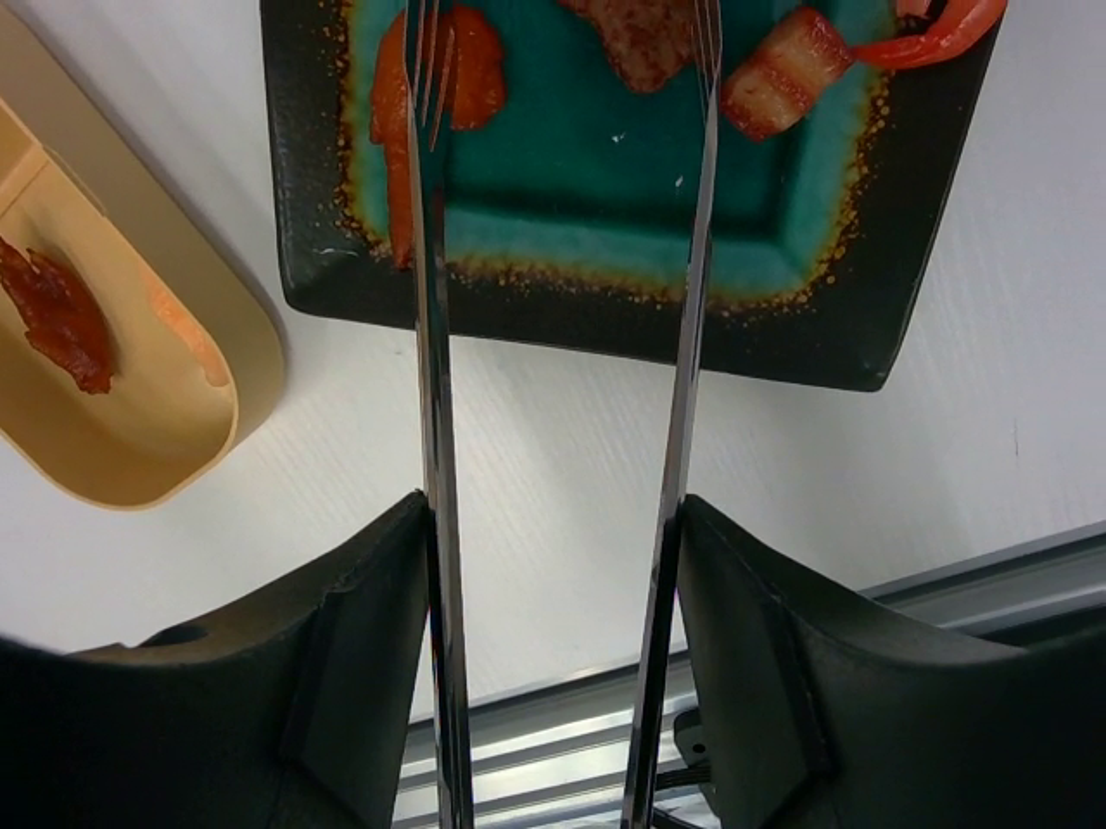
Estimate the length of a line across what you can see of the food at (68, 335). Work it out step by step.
Real size ≈ 5.5 cm
Edges: (29, 257), (97, 393)
Apparent size = √((97 − 29)² + (393 − 257)²) = 152 px
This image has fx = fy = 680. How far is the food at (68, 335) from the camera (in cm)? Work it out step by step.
Depth = focal length × real size ÷ apparent size = 680 × 5.5 ÷ 152 = 24.6 cm
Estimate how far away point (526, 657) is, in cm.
31.8
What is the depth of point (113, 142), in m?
0.23
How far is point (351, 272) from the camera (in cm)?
23.0
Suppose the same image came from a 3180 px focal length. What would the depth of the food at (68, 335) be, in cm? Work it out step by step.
Depth = focal length × real size ÷ apparent size = 3180 × 5.5 ÷ 152 = 115.1 cm
